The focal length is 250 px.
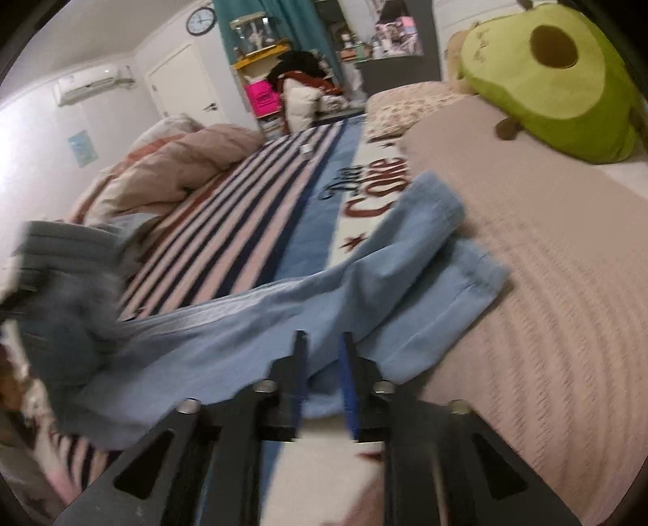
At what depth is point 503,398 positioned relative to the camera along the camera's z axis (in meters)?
0.079

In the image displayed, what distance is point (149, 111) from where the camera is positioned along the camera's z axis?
2235 millimetres

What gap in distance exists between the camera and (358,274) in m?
0.177

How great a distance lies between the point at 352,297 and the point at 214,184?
0.816 metres

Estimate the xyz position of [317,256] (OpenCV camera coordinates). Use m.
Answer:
(-0.002, -0.025, 0.320)

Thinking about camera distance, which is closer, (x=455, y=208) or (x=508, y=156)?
(x=455, y=208)

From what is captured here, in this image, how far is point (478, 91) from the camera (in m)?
0.290

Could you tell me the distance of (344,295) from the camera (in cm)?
17.5

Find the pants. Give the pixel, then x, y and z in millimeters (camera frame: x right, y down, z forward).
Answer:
[365, 275], at (32, 0, 176)

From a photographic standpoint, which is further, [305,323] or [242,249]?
[242,249]

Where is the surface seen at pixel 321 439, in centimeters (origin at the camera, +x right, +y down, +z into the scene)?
(0.2, 11.9, 15.4)

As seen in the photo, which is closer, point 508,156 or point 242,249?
point 508,156

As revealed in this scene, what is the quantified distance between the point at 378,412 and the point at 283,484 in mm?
132

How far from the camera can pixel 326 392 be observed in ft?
0.522

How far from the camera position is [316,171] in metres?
0.553

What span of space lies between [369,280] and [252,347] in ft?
0.400

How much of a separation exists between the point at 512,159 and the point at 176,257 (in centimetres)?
59.7

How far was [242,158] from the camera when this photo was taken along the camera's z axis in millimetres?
913

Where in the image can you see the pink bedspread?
(547, 283)

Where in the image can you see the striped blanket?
(243,211)
